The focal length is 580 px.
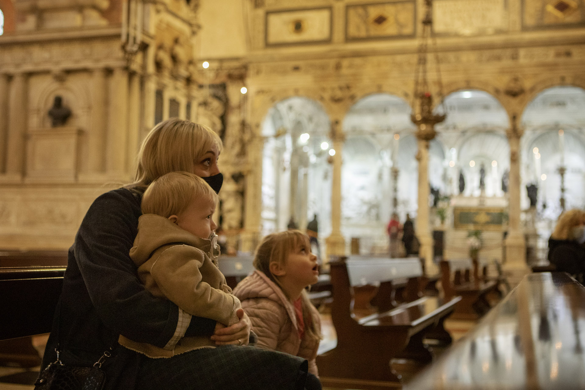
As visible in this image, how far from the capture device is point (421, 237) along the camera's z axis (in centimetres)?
1898

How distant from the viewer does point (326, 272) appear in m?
11.3

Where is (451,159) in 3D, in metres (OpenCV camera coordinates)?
(6.84, -1.53, 25.00)

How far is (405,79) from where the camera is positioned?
19.2 m

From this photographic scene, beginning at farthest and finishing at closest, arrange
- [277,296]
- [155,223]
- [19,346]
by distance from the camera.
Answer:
[19,346] > [277,296] > [155,223]

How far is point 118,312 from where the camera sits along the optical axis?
175 cm

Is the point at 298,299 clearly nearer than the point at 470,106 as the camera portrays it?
Yes

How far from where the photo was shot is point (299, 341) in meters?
2.93

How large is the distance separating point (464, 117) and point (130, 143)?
1745cm

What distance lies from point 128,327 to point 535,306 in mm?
1176

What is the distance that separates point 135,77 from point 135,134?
3.42 feet

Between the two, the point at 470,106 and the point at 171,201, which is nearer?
the point at 171,201

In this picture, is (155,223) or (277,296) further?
(277,296)

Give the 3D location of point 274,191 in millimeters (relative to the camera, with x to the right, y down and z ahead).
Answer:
(-721, -139, 23062)

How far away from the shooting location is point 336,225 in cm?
1998

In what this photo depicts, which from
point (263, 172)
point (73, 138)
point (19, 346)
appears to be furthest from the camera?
point (263, 172)

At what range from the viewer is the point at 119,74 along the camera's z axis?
408 inches

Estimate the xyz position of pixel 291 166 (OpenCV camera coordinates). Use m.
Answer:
(-0.05, -1.21, 24.62)

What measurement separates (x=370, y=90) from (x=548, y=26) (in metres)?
5.94

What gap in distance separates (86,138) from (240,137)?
32.8 ft

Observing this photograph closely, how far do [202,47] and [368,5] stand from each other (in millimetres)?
6256

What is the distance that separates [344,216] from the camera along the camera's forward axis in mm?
26219

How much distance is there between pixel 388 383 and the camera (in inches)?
175
